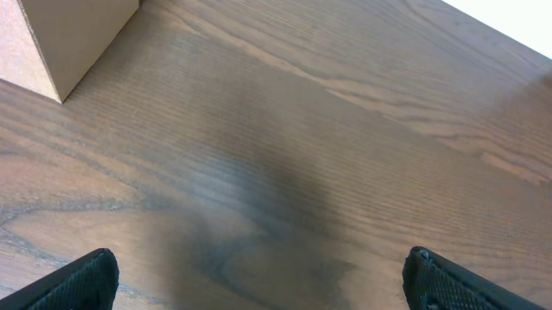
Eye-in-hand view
**What about the tan box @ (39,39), within 20 inches of the jaw tips? Return a boolean.**
True

